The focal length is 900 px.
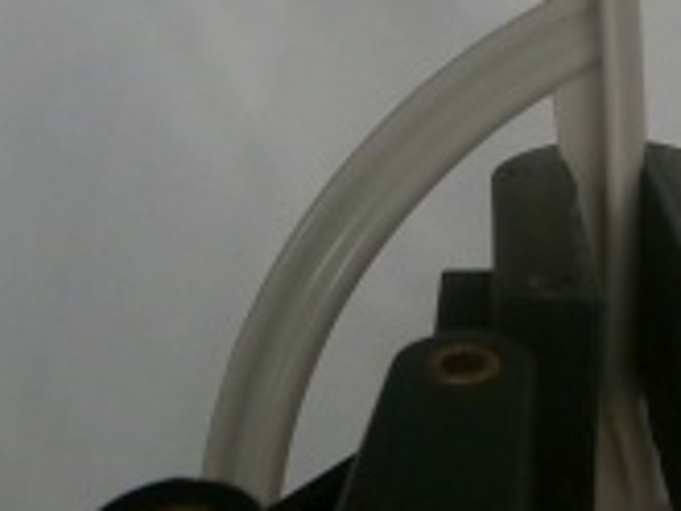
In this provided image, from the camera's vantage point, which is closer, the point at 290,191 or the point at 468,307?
the point at 468,307

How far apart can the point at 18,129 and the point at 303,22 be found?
2.91 inches

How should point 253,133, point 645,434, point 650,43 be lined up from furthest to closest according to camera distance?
point 253,133, point 650,43, point 645,434

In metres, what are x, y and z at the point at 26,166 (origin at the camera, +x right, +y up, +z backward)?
(-0.074, 0.022, -0.233)

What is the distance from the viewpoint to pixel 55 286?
0.223 m

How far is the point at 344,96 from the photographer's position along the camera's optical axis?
21.6 cm

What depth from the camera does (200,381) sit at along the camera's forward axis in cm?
20.9

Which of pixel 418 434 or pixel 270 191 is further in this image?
pixel 270 191

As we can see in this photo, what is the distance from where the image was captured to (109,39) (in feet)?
0.775

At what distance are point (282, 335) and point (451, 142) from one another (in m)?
0.025

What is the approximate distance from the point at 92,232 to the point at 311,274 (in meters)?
0.146

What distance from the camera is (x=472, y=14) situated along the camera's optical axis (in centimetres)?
21.3

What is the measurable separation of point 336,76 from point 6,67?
85mm

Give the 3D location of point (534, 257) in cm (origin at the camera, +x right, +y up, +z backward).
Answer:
(1.7, 0.0, -7.7)

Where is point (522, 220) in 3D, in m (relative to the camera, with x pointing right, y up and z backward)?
(0.017, 0.003, -0.083)

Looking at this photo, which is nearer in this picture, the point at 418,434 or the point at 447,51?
the point at 418,434

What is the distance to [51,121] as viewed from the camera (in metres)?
0.234

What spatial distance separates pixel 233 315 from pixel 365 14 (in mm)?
79

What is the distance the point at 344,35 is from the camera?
220mm

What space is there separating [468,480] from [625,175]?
4.0cm

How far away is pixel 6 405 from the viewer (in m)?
0.219

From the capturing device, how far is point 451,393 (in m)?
0.067

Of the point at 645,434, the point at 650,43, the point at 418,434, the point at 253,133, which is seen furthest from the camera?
the point at 253,133
